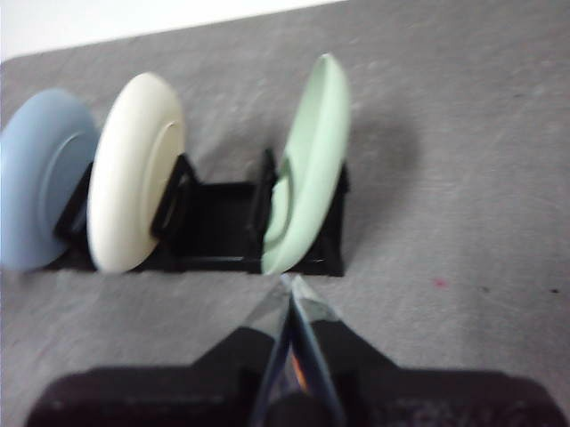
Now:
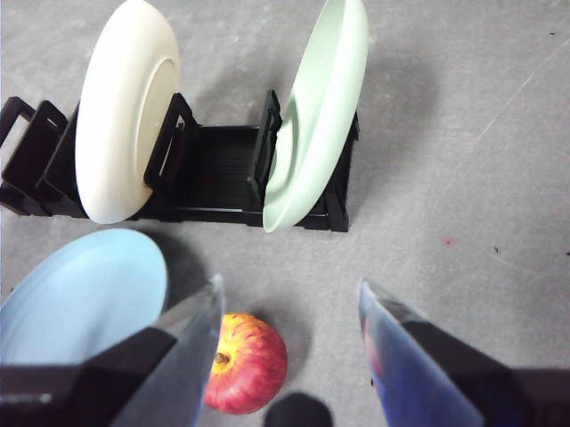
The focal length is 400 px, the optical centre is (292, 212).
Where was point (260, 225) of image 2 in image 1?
[260, 271]
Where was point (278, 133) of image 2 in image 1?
[274, 188]
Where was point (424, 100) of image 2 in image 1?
[407, 156]
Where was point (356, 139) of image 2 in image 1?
[347, 191]
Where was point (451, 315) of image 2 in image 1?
[447, 354]
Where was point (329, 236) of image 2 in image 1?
[327, 280]
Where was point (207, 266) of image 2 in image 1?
[209, 314]
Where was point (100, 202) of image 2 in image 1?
[108, 251]
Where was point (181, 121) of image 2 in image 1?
[184, 179]
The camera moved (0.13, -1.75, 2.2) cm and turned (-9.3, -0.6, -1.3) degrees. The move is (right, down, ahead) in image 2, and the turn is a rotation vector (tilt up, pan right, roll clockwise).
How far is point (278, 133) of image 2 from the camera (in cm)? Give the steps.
Match in image 1: (274, 188)
Lens distortion: small
Without the rotation = (274, 188) rotated by (9.3, 0.6, 1.3) degrees = (279, 121)
Parallax in y = 121 − 133 = -12 px
Pixels from centre = 121 − 212 = -91 px
Depth = (focal length × move down − pixels from centre × move ahead) ÷ parallax = (400 × (-1.75) − (-91) × 2.2) ÷ (-12) = (-700 − (-200.2)) ÷ (-12) = -499.8 ÷ (-12) = 41.6 cm
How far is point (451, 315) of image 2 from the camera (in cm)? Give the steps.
Match in image 1: (447, 354)
Lens distortion: small
Without the rotation = (447, 354) rotated by (9.3, 0.6, 1.3) degrees = (443, 288)
Parallax in y = 288 − 315 = -27 px
Pixels from centre = 288 − 212 = 76 px
Depth = (focal length × move down − pixels from centre × move ahead) ÷ parallax = (400 × (-1.75) − 76 × 2.2) ÷ (-27) = (-700 − 167.2) ÷ (-27) = -867.2 ÷ (-27) = 32.1 cm
